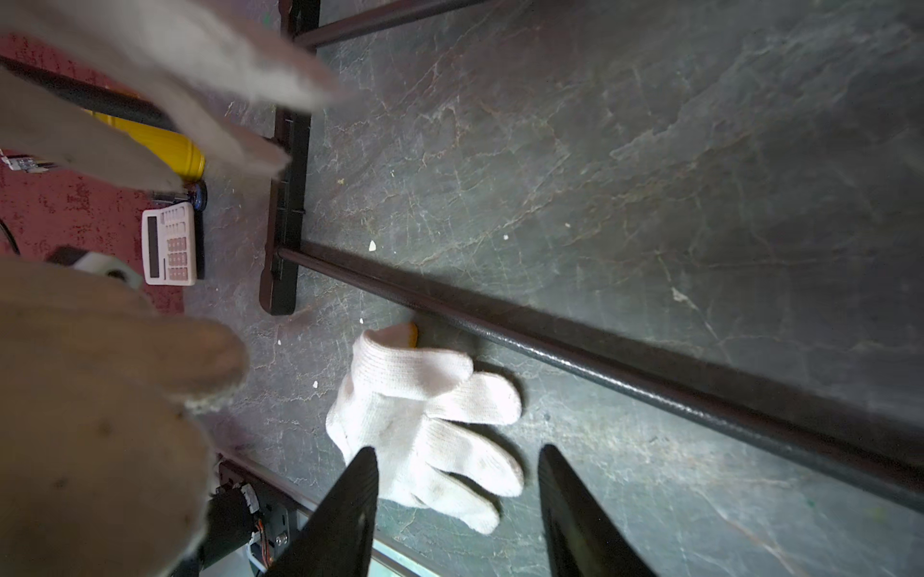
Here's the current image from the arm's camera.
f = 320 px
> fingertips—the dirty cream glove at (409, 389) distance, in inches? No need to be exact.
About 4 inches.
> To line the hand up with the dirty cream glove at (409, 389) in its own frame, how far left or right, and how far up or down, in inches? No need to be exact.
1 inch to the left and 2 inches down.
